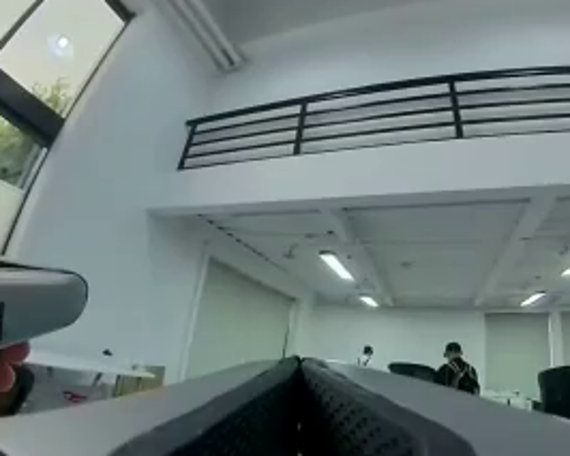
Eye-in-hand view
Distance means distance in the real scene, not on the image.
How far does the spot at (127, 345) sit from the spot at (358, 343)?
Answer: 4.72 m
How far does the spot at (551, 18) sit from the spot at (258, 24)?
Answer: 3.56 m
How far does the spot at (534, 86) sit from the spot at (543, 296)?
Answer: 3.85 m
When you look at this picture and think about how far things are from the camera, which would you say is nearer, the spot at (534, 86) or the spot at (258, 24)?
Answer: the spot at (534, 86)
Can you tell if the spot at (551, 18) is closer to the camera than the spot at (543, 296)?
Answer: yes
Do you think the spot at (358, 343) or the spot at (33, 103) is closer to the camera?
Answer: the spot at (33, 103)
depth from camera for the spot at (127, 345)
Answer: 2.96 m
